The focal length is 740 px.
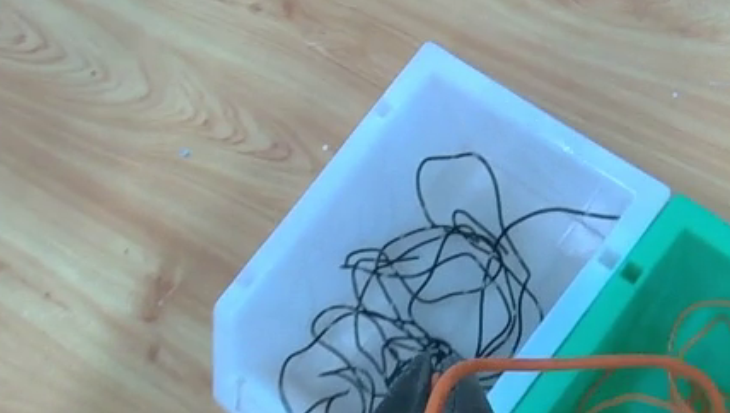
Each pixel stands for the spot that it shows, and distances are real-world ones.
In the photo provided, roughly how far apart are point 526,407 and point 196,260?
0.218 meters

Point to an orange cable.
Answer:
[558, 367]

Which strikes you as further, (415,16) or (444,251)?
(415,16)

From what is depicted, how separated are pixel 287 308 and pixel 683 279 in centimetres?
16.7

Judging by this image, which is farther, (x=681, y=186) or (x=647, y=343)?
(x=681, y=186)

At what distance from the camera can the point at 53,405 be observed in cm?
40.5

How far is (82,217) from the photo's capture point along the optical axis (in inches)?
17.30

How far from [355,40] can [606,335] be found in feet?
0.777

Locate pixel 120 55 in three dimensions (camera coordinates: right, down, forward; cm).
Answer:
(-14.2, -8.8, 47.0)

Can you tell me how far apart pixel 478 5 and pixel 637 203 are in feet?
0.598

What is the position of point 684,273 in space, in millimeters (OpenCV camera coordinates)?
(126, 26, 274)

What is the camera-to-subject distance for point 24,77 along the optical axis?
0.487m

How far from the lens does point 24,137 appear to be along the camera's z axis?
47.2 cm

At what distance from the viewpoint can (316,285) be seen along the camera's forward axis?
13.03 inches

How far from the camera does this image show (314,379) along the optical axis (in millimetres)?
338

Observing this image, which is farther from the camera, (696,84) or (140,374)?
(140,374)

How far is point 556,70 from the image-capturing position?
377mm

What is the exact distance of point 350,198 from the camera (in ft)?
1.033
